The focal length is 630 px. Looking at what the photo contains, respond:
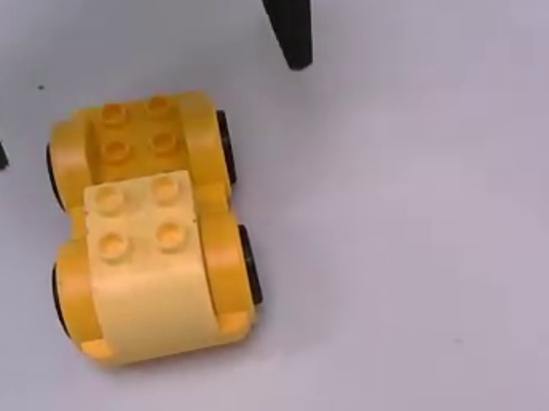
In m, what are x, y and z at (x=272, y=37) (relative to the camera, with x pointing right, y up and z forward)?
(-0.001, 0.070, 0.275)

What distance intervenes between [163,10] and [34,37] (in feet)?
0.183

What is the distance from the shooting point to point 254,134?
0.248 m

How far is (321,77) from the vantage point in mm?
262

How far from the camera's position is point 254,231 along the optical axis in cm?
22.5

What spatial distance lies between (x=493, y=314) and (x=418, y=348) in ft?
0.095

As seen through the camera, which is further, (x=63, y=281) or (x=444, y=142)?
(x=444, y=142)

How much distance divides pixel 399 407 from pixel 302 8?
0.125 metres

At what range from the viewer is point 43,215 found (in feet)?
0.764

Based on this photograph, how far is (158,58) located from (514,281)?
16.8cm

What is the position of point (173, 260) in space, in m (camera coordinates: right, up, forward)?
(-0.028, -0.016, 0.177)

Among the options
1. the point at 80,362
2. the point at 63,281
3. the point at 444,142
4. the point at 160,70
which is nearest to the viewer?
the point at 63,281

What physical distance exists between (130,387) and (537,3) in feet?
0.767

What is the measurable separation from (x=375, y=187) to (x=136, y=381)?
0.109m

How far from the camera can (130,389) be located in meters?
0.197

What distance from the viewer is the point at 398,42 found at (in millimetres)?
271

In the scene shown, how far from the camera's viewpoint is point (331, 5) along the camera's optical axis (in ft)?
0.931

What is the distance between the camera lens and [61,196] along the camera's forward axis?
0.686ft

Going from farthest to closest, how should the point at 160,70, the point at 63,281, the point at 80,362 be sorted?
the point at 160,70 > the point at 80,362 > the point at 63,281

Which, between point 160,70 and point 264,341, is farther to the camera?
point 160,70

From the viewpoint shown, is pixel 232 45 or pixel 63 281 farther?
pixel 232 45

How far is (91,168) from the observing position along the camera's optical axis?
20.9cm

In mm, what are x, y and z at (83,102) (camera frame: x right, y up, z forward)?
(-76, 40, 260)
